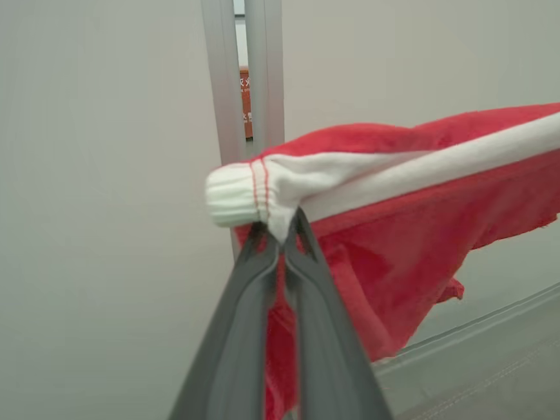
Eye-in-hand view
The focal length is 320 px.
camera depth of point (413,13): 35 centimetres.
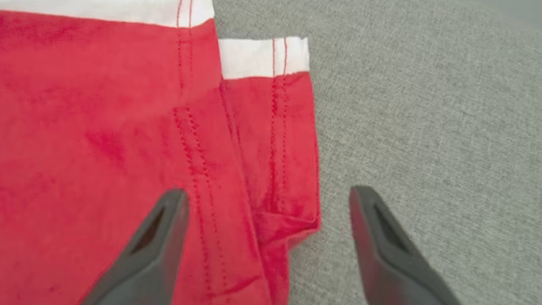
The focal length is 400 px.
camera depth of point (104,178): 14 centimetres.
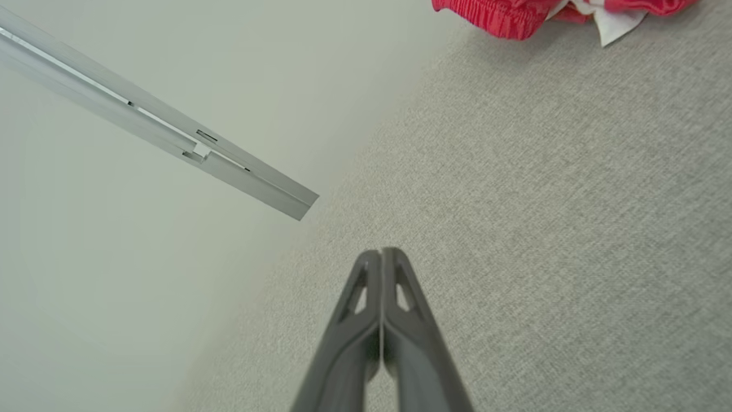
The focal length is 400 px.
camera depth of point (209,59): 65 centimetres.
